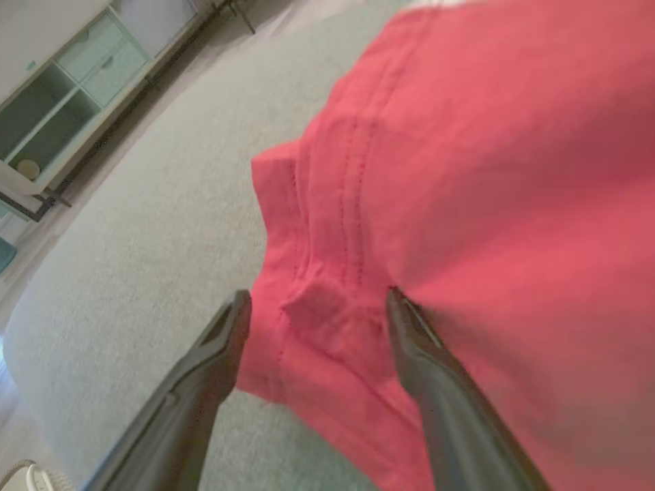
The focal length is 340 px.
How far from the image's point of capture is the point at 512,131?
82 mm

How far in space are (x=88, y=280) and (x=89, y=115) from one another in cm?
202.6

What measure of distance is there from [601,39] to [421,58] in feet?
0.15

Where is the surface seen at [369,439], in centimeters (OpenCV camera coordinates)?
(1.2, 5.6, 9.3)

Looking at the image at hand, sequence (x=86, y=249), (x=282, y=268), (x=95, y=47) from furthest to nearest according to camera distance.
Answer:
(x=95, y=47) > (x=86, y=249) > (x=282, y=268)

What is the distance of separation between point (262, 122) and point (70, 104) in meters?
2.07

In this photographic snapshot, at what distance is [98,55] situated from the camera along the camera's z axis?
1.77 metres

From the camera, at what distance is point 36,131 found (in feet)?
5.32

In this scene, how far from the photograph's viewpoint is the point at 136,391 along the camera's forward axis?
172 mm

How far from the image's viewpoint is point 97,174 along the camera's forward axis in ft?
5.67

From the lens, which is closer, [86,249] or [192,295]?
[192,295]

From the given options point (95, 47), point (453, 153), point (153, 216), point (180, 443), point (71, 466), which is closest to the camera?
point (180, 443)

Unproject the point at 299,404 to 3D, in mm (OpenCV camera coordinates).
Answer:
(-9, 50, 102)

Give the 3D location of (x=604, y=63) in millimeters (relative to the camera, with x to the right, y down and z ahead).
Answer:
(62, -41, 79)

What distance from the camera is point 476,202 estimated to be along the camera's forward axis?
0.279ft

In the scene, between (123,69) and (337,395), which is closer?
(337,395)

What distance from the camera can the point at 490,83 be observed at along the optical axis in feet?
0.30

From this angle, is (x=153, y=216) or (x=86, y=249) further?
(x=86, y=249)

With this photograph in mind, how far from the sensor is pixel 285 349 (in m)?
0.10

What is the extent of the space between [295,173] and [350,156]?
2.3 centimetres

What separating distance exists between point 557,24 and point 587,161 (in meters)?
0.04

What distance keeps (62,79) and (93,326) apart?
6.867 feet

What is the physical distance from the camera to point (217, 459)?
0.13m
